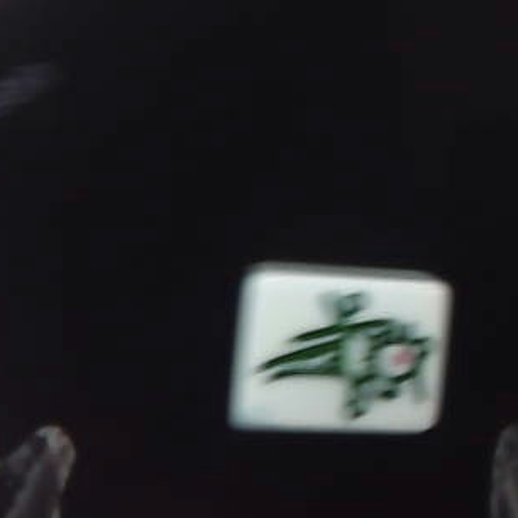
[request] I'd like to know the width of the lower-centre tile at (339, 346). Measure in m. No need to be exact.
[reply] 0.05 m
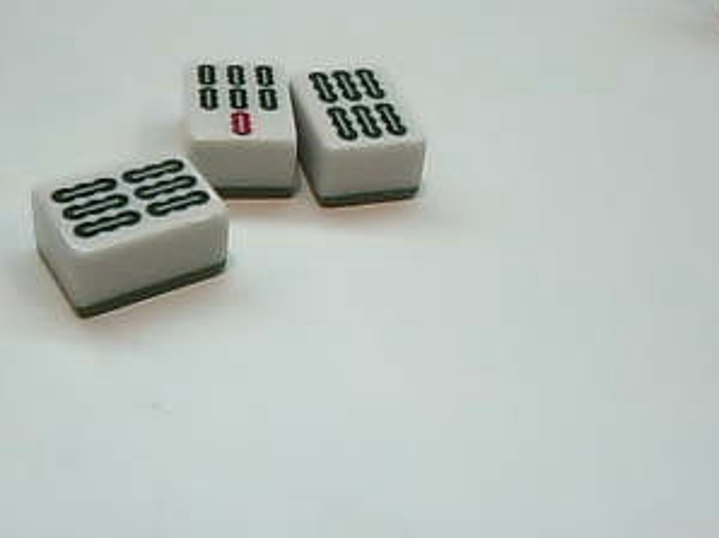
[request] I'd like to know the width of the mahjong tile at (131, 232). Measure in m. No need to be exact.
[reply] 0.05 m
